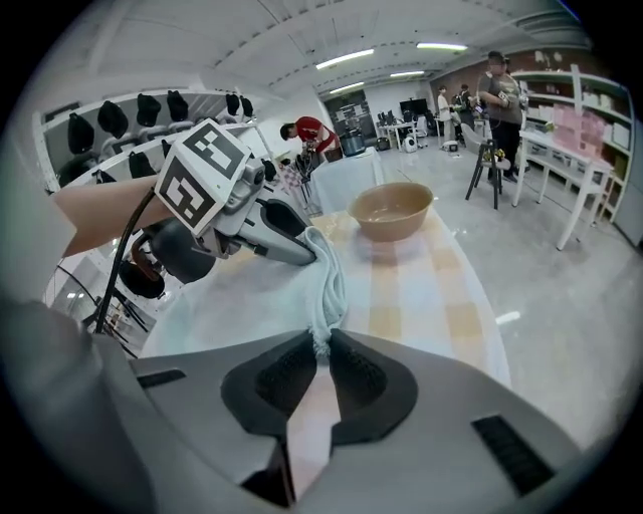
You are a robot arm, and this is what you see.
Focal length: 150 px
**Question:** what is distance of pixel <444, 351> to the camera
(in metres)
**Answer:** 0.089 m

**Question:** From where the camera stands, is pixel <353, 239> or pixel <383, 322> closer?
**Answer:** pixel <383, 322>

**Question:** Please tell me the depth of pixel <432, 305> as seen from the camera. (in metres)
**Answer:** 0.120 m

